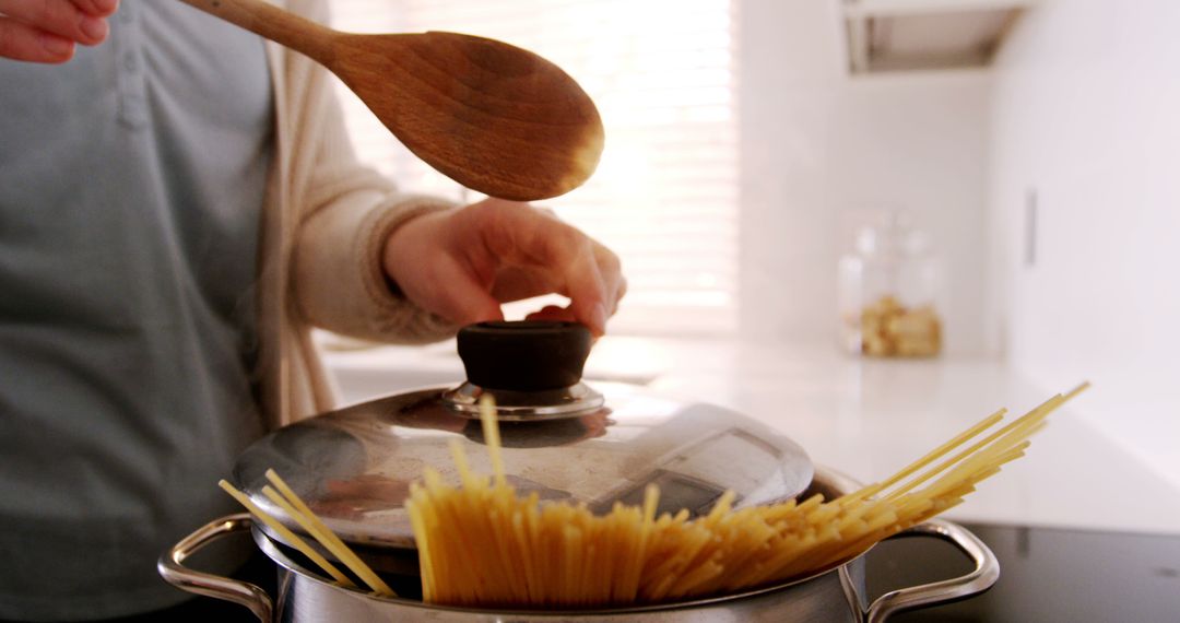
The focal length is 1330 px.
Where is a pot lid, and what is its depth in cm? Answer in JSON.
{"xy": [534, 444], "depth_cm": 54.7}
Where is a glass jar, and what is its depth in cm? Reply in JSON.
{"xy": [889, 291], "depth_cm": 173.8}
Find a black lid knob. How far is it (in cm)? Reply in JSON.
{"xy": [524, 354], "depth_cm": 57.0}
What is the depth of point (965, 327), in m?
1.762
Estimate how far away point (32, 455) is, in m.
0.777
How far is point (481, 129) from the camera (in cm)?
63.7
